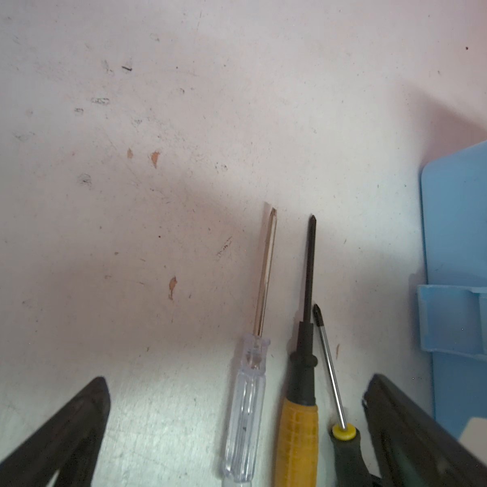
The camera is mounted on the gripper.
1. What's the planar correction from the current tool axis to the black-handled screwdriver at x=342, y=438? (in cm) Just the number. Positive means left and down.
-7.0, 9.7
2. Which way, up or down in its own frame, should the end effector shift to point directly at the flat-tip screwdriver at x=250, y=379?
down
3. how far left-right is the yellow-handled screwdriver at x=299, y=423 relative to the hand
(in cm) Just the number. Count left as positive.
-3.7
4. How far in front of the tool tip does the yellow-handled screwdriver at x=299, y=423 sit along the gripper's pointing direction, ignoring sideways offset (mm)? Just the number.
31
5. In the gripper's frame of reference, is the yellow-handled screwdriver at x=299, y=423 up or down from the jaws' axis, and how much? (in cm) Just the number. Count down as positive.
6.6
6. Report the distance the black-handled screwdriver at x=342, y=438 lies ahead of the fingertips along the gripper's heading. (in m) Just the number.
0.040
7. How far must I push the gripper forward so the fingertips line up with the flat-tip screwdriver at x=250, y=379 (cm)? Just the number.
3.9
